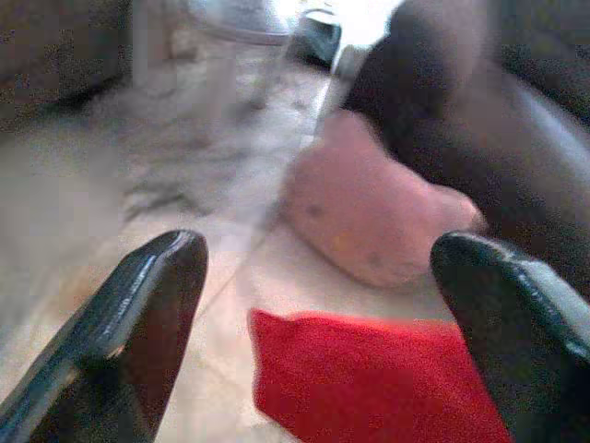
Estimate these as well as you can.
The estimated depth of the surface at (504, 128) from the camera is 85.0 centimeters.
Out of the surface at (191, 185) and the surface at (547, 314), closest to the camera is the surface at (547, 314).
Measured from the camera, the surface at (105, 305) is 6.4 centimeters away.
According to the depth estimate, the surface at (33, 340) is 63.8 centimeters from the camera.
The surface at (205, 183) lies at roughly 94.2 centimeters from the camera.
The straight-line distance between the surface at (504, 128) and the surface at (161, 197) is 80.5 centimeters.
